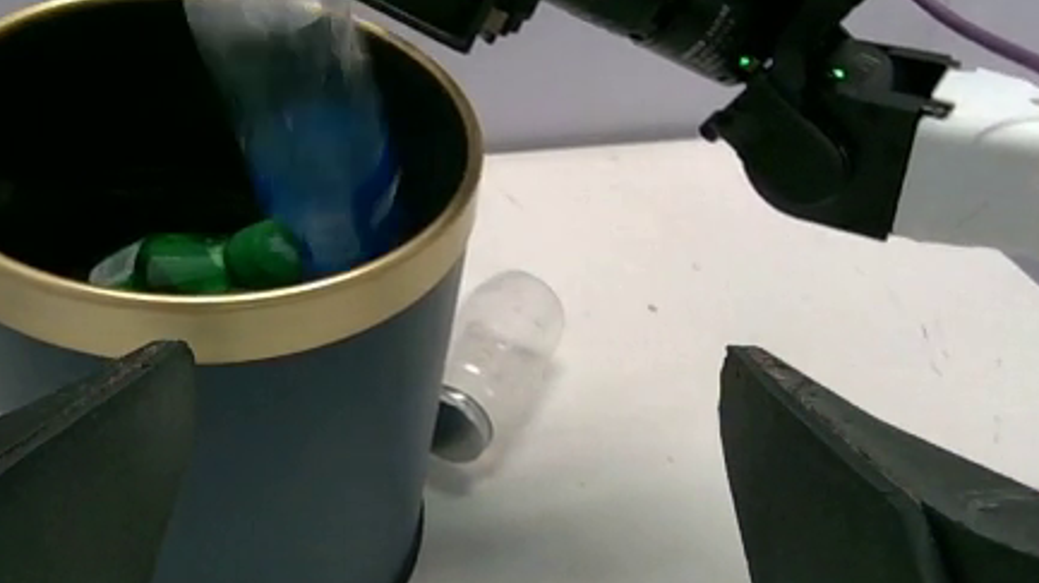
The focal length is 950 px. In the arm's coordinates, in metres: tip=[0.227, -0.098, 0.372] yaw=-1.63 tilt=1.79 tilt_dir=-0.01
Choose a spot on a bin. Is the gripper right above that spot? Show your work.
Bin: at (289, 469)
Going straight down, the gripper lands: below the picture
Error right in the picture: about -0.037 m
Error up in the picture: about 0.123 m
Picture right, in the arm's axes = (cos(yaw), sin(yaw)) = (cos(-1.63), sin(-1.63)) = (-0.059, -0.998)
Picture up, in the arm's axes = (-sin(yaw), cos(yaw)) = (0.998, -0.059)
Move = error right * picture right + error up * picture up = -0.037 * (-0.059, -0.998) + 0.123 * (0.998, -0.059) = (0.125, 0.030) m
New position = tip + move = (0.227, -0.098) + (0.125, 0.030) = (0.352, -0.068) m
Length of the move = sqrt(0.125^2 + 0.030^2) = 0.129 m
Lined up (within 0.02 m)? 0.129 >= 0.02, so no
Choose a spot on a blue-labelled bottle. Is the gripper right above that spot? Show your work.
Blue-labelled bottle: at (313, 133)
Going straight down, the gripper lands: below the picture
Error right in the picture: about -0.052 m
Error up in the picture: about 0.239 m
Picture right, in the arm's axes = (cos(yaw), sin(yaw)) = (cos(-1.63), sin(-1.63)) = (-0.059, -0.998)
Picture up, in the arm's axes = (-sin(yaw), cos(yaw)) = (0.998, -0.059)
Move = error right * picture right + error up * picture up = -0.052 * (-0.059, -0.998) + 0.239 * (0.998, -0.059) = (0.242, 0.038) m
New position = tip + move = (0.227, -0.098) + (0.242, 0.038) = (0.469, -0.060) m
Length of the move = sqrt(0.242^2 + 0.038^2) = 0.245 m
Lined up (within 0.02 m)? 0.245 >= 0.02, so no
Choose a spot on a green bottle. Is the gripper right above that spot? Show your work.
Green bottle: at (193, 260)
Going straight down, the gripper lands: below the picture
Error right in the picture: about -0.100 m
Error up in the picture: about 0.229 m
Picture right, in the arm's axes = (cos(yaw), sin(yaw)) = (cos(-1.63), sin(-1.63)) = (-0.059, -0.998)
Picture up, in the arm's axes = (-sin(yaw), cos(yaw)) = (0.998, -0.059)
Move = error right * picture right + error up * picture up = -0.100 * (-0.059, -0.998) + 0.229 * (0.998, -0.059) = (0.234, 0.086) m
New position = tip + move = (0.227, -0.098) + (0.234, 0.086) = (0.461, -0.012) m
Length of the move = sqrt(0.234^2 + 0.086^2) = 0.249 m
Lined up (within 0.02 m)? 0.249 >= 0.02, so no
